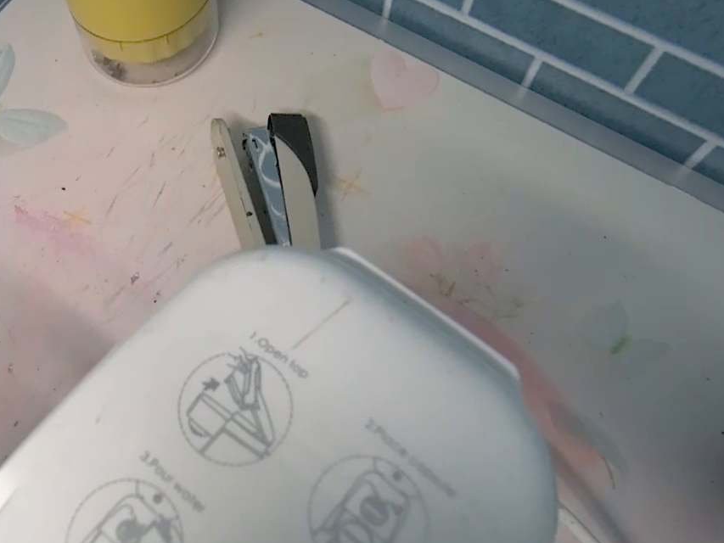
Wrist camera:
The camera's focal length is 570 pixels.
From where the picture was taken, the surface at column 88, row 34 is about 16.2 inches away.
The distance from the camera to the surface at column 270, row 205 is 15.5 inches.
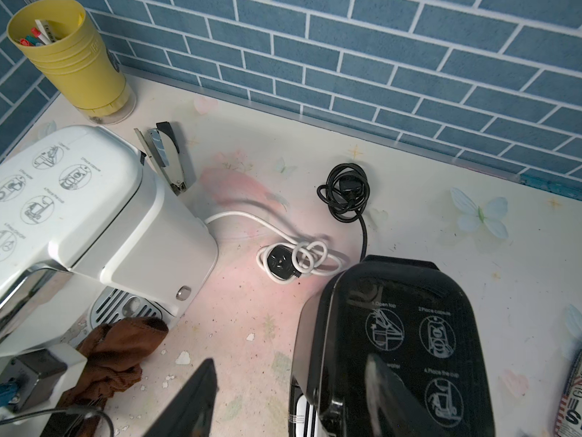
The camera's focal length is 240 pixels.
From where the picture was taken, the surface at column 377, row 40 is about 15.7 inches away.
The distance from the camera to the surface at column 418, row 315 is 6.2 inches.
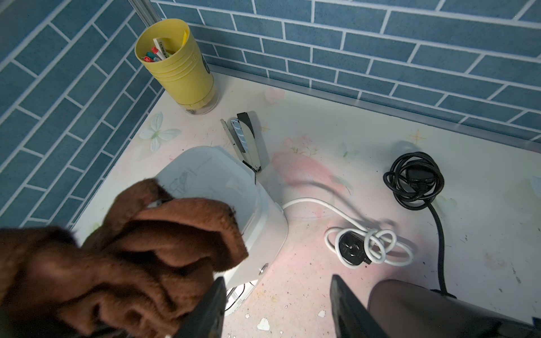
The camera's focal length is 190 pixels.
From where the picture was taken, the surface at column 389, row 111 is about 17.4 inches away.
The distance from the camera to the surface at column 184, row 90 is 16.6 inches.
